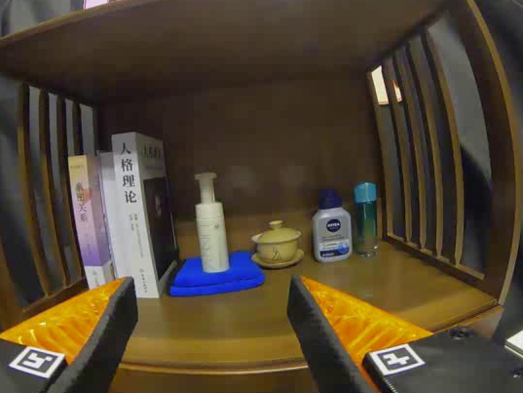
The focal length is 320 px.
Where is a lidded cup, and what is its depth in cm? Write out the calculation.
Pixel: (278, 244)
Endpoints: (253, 245), (301, 242)
Apparent span = √((301 − 253)² + (245 − 242)²) = 48 px
Real span ≈ 7.8 cm
Depth = focal length × real span ÷ apparent span = 320 × 7.8 ÷ 48 = 52.0 cm
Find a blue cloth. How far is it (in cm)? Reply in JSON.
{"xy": [216, 283], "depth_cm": 41.4}
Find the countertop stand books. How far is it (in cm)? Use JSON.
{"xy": [132, 211], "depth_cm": 42.2}
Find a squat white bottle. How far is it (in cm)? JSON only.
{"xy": [332, 227], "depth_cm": 48.4}
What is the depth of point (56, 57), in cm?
34.3
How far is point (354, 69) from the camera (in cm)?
54.1
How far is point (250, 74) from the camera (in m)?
0.533
